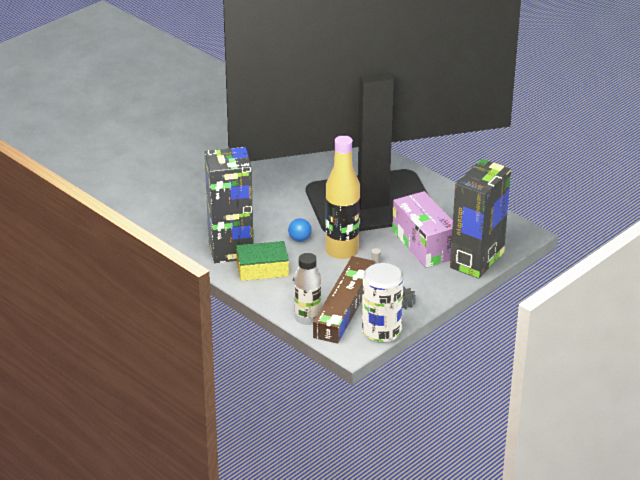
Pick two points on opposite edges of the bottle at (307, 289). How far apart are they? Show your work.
Actual span: about 4.3 cm
Edge pixels: (294, 289), (320, 289)
Span in pixels = 320 - 294 = 26 px
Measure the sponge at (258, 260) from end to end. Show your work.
Actual span: about 9.1 cm
Edge pixels: (237, 263), (288, 258)
Span in pixels = sqrt((288 - 237)^2 + (263 - 258)^2) = 51 px
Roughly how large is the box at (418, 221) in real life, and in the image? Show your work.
Actual span: about 14.2 cm
Edge pixels: (398, 199), (450, 257)
Span in pixels = sqrt((450 - 398)^2 + (257 - 199)^2) = 78 px
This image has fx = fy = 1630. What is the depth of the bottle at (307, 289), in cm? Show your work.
Depth = focal length * actual span / span in pixels = 1630 * 4.3 / 26 = 269.6 cm
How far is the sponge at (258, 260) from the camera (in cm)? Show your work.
Depth = focal length * actual span / span in pixels = 1630 * 9.1 / 51 = 290.8 cm
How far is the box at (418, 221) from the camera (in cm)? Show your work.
Depth = focal length * actual span / span in pixels = 1630 * 14.2 / 78 = 296.7 cm
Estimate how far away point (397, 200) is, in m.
2.929
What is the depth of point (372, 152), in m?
2.944
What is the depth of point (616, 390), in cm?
258.6
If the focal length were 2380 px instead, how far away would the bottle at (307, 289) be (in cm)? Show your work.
Depth = focal length * actual span / span in pixels = 2380 * 4.3 / 26 = 393.6 cm
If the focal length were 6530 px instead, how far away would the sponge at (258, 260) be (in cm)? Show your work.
Depth = focal length * actual span / span in pixels = 6530 * 9.1 / 51 = 1165.2 cm
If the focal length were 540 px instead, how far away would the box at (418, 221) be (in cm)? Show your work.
Depth = focal length * actual span / span in pixels = 540 * 14.2 / 78 = 98.3 cm
